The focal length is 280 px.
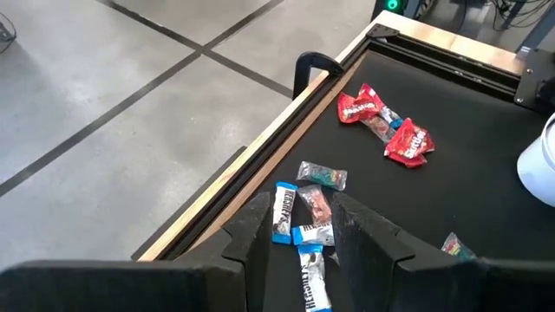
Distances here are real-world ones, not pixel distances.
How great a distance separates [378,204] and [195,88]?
1680 mm

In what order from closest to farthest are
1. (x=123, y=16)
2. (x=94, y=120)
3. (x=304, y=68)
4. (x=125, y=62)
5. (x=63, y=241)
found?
(x=304, y=68) → (x=63, y=241) → (x=94, y=120) → (x=125, y=62) → (x=123, y=16)

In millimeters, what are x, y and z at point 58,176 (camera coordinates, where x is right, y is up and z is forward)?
(-1161, -95, 1460)

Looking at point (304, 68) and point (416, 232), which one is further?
point (304, 68)

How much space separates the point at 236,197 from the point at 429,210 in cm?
29.0

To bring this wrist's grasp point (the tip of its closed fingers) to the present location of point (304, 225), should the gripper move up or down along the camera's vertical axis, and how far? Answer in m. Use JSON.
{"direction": "down", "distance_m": 0.077}

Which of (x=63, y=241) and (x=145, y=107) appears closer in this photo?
(x=63, y=241)

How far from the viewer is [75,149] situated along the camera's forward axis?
61.51 inches

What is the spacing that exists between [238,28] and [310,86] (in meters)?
1.968

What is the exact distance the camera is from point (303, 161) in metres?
0.453

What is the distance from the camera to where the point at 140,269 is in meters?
0.035

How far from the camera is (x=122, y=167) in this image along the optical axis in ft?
4.897

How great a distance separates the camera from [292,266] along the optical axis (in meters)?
0.370

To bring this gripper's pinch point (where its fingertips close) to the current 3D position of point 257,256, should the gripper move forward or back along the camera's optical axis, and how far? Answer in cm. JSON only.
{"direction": "back", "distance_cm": 4.2}

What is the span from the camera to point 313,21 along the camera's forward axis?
2330 millimetres

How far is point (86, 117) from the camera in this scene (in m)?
1.710

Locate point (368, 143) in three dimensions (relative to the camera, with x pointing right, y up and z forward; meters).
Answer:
(0.154, 0.026, 0.488)

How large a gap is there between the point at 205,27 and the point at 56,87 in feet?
3.777

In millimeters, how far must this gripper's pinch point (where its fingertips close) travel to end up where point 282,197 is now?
305

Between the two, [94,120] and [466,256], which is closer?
[466,256]

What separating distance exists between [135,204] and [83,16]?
2018mm

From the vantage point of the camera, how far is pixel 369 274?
0.240 ft

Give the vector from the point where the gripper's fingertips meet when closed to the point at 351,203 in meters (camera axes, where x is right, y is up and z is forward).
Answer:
(0.014, 0.004, -0.015)

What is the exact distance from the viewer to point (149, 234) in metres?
1.285

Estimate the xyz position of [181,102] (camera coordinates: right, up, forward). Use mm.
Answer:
(-619, 354, 1777)

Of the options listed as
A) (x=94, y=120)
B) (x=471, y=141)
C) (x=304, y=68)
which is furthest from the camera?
(x=94, y=120)

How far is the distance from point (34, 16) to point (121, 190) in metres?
2.105
